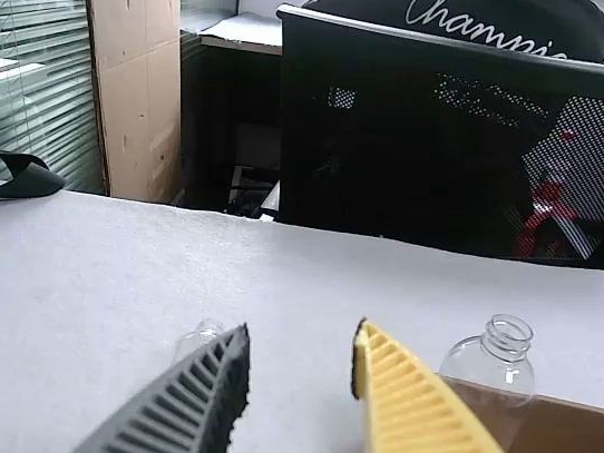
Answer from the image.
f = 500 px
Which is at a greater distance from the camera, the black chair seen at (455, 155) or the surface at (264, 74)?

surface at (264, 74)

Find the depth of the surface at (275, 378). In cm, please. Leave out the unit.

32.3

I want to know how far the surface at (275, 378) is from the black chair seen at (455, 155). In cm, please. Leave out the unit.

34.4

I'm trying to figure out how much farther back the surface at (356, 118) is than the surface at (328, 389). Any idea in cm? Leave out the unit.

22.4

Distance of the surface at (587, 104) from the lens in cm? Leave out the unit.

49.4

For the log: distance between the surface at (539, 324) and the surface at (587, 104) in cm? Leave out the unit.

22.9

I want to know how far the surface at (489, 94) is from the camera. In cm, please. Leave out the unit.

49.4

